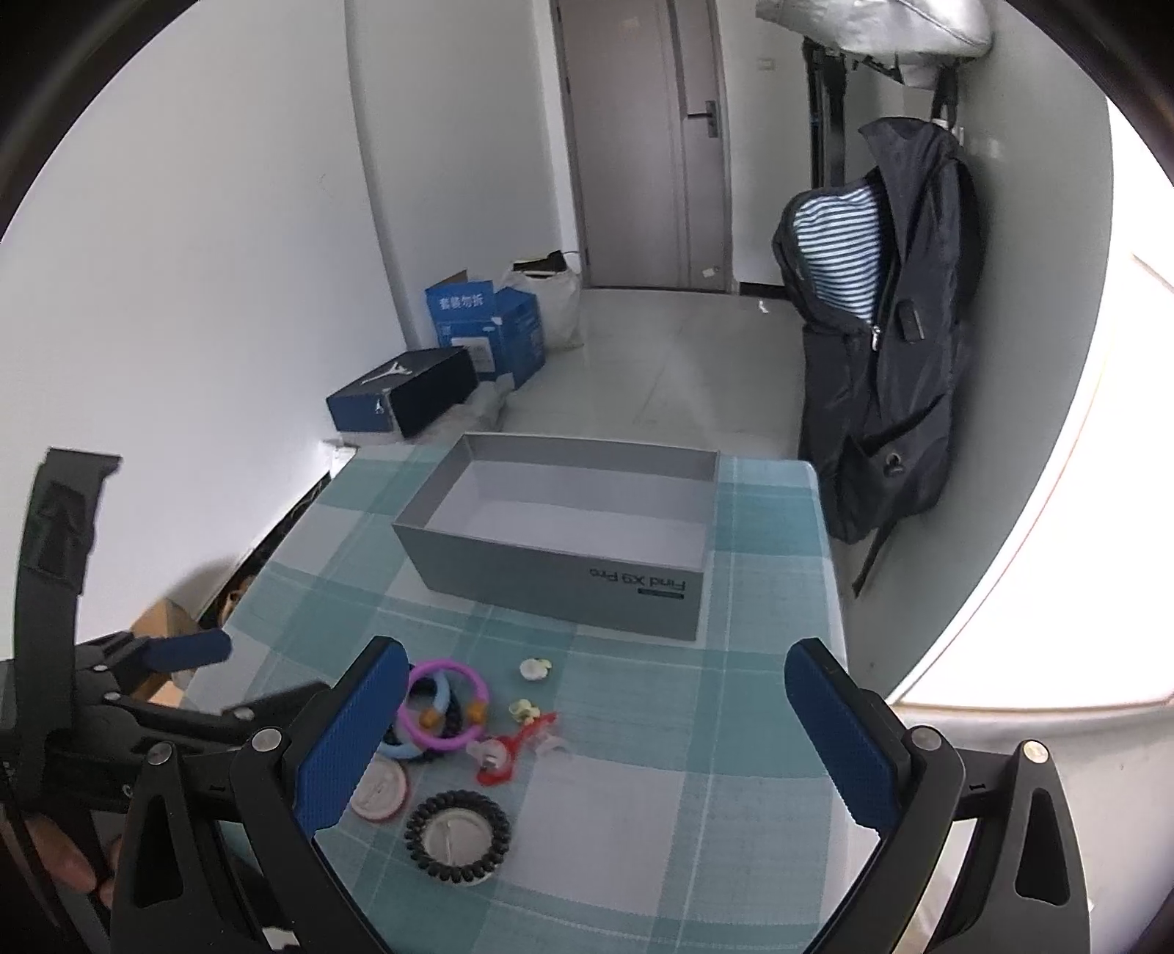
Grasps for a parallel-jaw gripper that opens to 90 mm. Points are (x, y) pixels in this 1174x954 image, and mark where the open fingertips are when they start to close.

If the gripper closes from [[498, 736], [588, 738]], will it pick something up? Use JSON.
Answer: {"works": false, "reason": "blocked"}

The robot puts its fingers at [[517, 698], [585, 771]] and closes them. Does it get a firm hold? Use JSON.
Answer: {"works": true}

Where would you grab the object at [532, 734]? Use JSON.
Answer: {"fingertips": [[527, 713], [561, 763]]}

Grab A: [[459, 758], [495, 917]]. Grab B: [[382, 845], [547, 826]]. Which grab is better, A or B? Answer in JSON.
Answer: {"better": "B", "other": "blocked"}

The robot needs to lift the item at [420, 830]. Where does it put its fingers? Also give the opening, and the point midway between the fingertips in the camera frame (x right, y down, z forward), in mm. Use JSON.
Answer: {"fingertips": [[390, 826], [533, 863]], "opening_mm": 77, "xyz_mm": [-68, 161, 165]}

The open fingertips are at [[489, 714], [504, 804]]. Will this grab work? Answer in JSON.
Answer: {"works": true}

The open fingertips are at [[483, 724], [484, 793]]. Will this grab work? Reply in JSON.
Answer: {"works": true}

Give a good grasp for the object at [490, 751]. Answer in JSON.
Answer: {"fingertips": [[480, 731], [508, 787]]}

